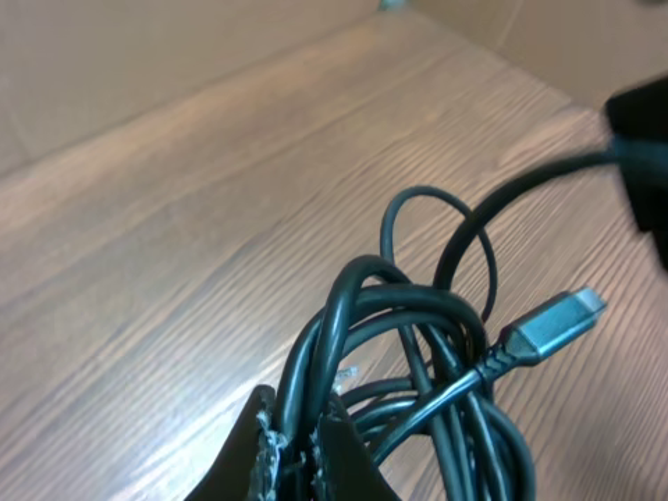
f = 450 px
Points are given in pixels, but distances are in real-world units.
Compute the norm of the vector from the point at (489, 234) to the point at (539, 112).
Approx. 303mm.
How long would a straight line from the point at (152, 376) to the point at (362, 153) be?
Approx. 389mm.
Say how far the point at (216, 169) is from the point at (574, 393).
Approx. 469mm.
Is the point at (298, 324) in front of the point at (489, 234), as seen from the camera?
Yes.
Which one is closer to the lens, the point at (539, 112) or the point at (152, 376), in this image?
The point at (152, 376).
